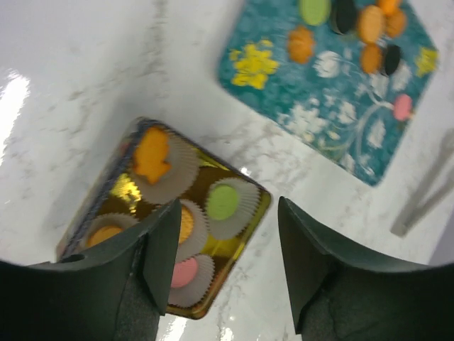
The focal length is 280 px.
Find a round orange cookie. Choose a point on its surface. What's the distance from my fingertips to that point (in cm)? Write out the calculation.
Where the fingertips would meet: pixel (227, 206), depth ≈ 14.9 cm
Round orange cookie: pixel (371, 55), depth ≈ 41.0 cm
Ahead = object depth - fingertip depth = 41.0 - 14.9 = 26.1 cm
Right of the fingertips ≈ 21.1 cm
Down from the fingertips ≈ -19.2 cm
Total distance = sqrt(ahead^2 + right^2 + down^2) = sqrt(26.1^2 + 21.1^2 + (-19.2)^2) = 38.7 cm
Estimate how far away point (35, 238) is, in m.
0.260
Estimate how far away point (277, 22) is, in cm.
32.5
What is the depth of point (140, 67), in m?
0.269
